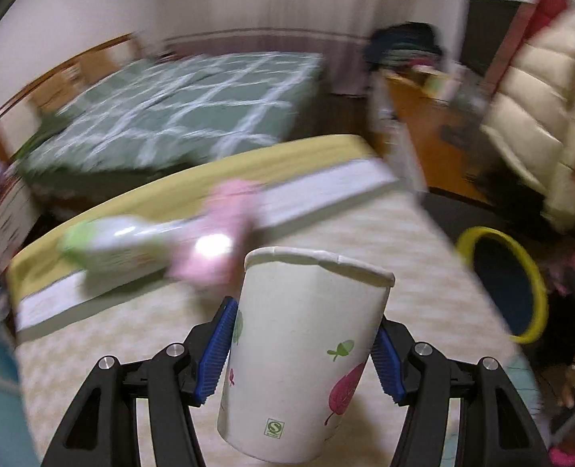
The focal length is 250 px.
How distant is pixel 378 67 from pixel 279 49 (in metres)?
1.230

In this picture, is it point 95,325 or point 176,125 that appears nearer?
point 95,325

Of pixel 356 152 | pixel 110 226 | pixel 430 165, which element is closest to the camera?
pixel 110 226

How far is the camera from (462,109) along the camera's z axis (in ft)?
3.947

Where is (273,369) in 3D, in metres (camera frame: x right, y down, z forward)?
(-0.005, 0.047, 0.076)

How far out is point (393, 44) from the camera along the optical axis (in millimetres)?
1560

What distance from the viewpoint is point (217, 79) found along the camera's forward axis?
1201mm

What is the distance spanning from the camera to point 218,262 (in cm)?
19.4

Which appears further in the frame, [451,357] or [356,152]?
[356,152]

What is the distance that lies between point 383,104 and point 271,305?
1772mm

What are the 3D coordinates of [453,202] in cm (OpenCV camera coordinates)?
(51.4, -10.3, 63.9)

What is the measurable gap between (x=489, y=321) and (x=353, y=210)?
0.226 meters

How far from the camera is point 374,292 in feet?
0.275

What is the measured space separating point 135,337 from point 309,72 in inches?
64.14

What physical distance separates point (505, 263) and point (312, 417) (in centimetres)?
54.5

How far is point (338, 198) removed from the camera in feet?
1.023

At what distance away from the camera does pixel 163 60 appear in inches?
87.07

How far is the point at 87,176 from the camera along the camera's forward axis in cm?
76.8

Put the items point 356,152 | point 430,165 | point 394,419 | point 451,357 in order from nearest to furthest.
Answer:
point 394,419, point 451,357, point 356,152, point 430,165

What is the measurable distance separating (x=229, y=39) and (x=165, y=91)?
191.2 cm

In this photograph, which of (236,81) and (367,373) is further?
(236,81)

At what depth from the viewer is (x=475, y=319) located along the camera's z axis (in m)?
0.209

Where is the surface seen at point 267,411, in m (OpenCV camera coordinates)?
(-0.008, 0.064, 0.072)
